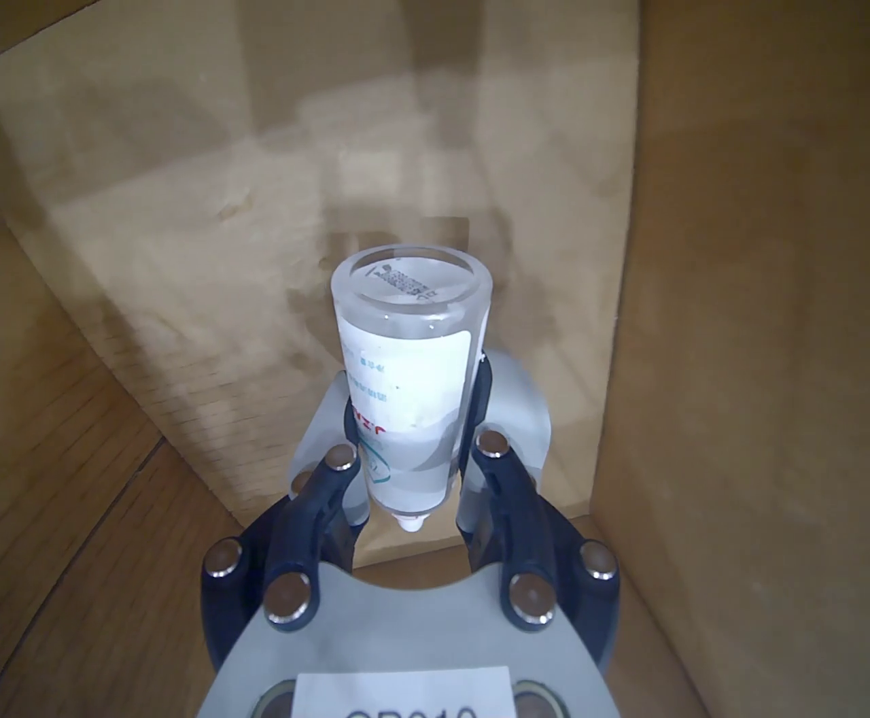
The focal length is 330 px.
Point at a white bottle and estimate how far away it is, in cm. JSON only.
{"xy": [412, 310], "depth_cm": 7.1}
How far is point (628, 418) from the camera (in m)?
0.165
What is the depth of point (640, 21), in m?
0.095
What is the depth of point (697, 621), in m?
0.140
